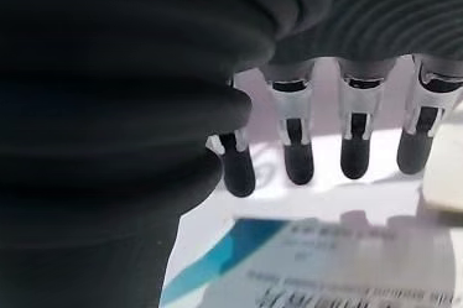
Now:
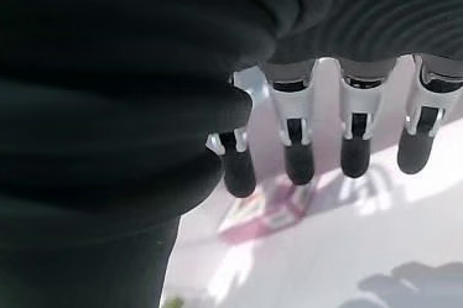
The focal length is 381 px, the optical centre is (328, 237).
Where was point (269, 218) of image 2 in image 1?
hidden
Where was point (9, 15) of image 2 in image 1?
on the gripper
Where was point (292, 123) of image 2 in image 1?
on the gripper
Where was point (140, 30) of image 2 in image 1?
on the gripper
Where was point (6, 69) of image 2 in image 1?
on the gripper
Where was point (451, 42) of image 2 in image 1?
on the gripper
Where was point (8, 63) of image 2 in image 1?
on the gripper
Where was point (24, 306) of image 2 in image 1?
on the gripper
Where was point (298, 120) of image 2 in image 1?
on the gripper
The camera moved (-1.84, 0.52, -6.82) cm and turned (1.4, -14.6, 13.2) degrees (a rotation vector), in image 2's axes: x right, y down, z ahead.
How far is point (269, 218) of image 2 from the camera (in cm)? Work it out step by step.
Same point in image 1: hidden, so can't triangulate
Estimated depth ≈ 34.6 cm
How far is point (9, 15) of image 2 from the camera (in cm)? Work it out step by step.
Same point in image 1: it moves with the camera, so can't triangulate
Estimated depth ≈ 3.8 cm
